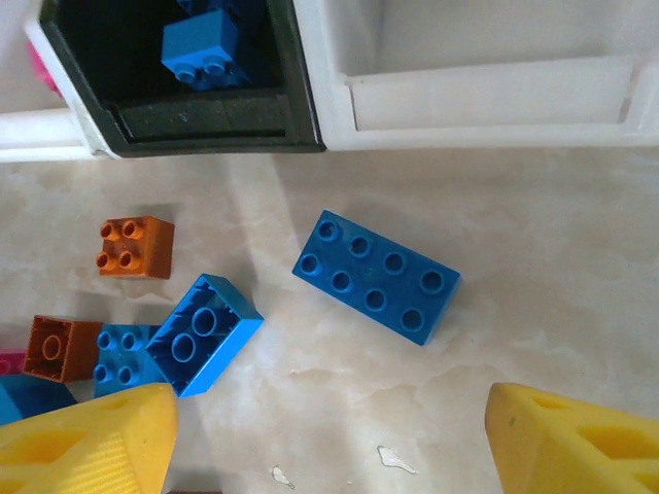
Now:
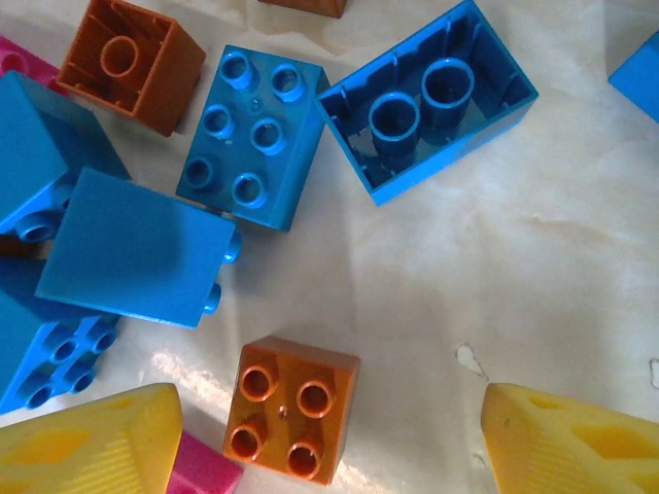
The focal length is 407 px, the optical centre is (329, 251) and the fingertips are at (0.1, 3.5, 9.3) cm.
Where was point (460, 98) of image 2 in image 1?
[211, 329]
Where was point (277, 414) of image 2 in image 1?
out of view
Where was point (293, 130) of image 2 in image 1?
[141, 366]
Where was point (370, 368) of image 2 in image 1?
out of view
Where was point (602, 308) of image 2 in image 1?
[343, 420]
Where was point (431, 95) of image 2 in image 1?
[198, 330]
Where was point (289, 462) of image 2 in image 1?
out of view
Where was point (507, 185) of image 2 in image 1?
[274, 356]
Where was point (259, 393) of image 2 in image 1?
out of view
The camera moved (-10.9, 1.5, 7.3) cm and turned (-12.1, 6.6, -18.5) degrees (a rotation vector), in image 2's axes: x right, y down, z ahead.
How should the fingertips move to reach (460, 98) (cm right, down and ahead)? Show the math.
Same point in image 1: (211, 329)
Lens distortion: small
Without the rotation = (211, 329) rotated by (12.1, -6.6, 18.5) degrees = (154, 195)
Shift in x = 154 − 460 = -306 px
Pixels from centre = 154 − 329 = -175 px
Depth = (focal length × move right − pixels from centre × move ahead) / shift = (407 × (-10.9) − (-175) × 7.3) / (-306) = (-4436.3 − (-1277.5)) / (-306) = -3158.8 / (-306) = 10.3 cm
Right of the camera = (x − centre x) × depth / focal length = (460 − 329) × 10.3 / 407 = 3.3 cm
Down from the camera = (y − centre y) × depth / focal length = (98 − 251) × 10.3 / 407 = -3.9 cm
Offset = (right, down, depth) − fingertips = (3.3, -3.9, 10.3) − (0.1, 3.5, 9.3) = (3.2, -7.4, 1.0) cm
Would the fingertips close on that exact spot? no
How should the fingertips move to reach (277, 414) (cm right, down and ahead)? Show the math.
Same point in image 1: out of view, so can't triangulate
Depth by eye ≈ 10.9 cm
Right of the camera = (x − centre x) × depth / focal length = (277 − 329) × 10.9 / 407 = -1.4 cm
Down from the camera = (y − centre y) × depth / focal length = (414 − 251) × 10.9 / 407 = 4.4 cm
Offset = (right, down, depth) − fingertips = (-1.4, 4.4, 10.9) − (0.1, 3.5, 9.3) = (-1.5, 0.9, 1.6) cm
Would the fingertips close on that exact spot? maybe
